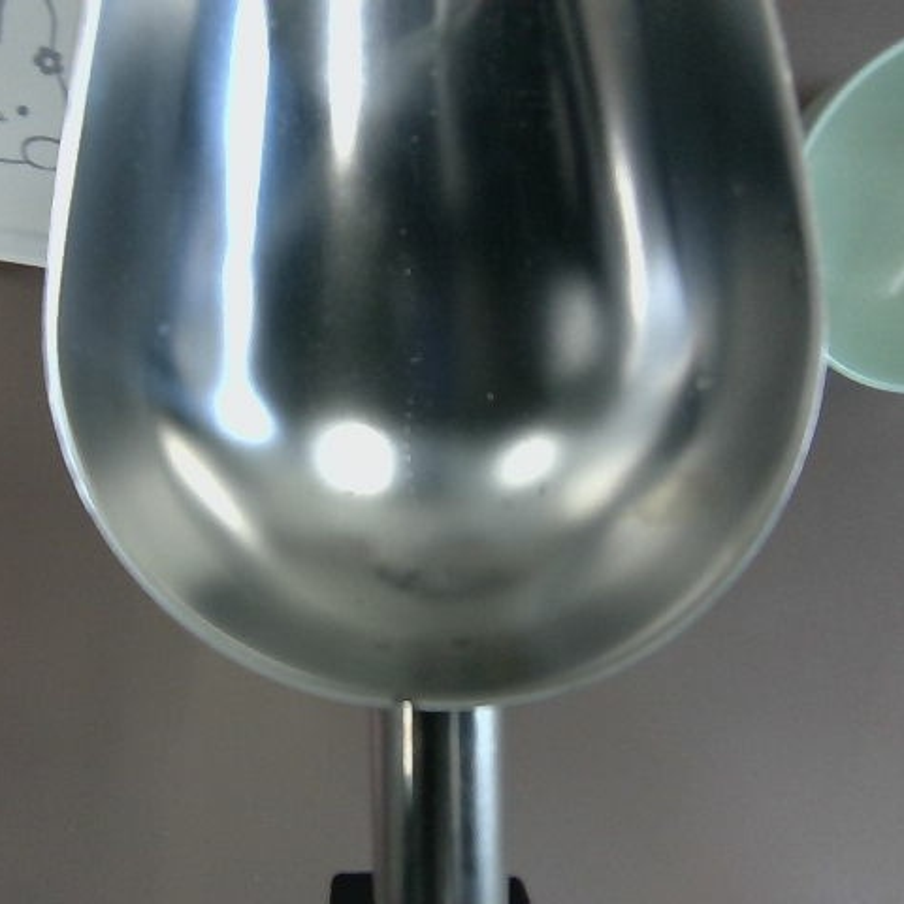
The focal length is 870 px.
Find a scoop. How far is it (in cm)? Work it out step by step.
Position in the image: (435, 343)
Endpoints: (64, 452), (803, 452)
Size in pixels = 803 - 64 = 739 px
Physical size ~ 11.8 cm
Depth = focal length * physical size / size in pixels = 870 * 11.8 / 739 = 13.9 cm
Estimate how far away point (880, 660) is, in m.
0.45
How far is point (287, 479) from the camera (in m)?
0.14
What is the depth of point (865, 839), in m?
0.49
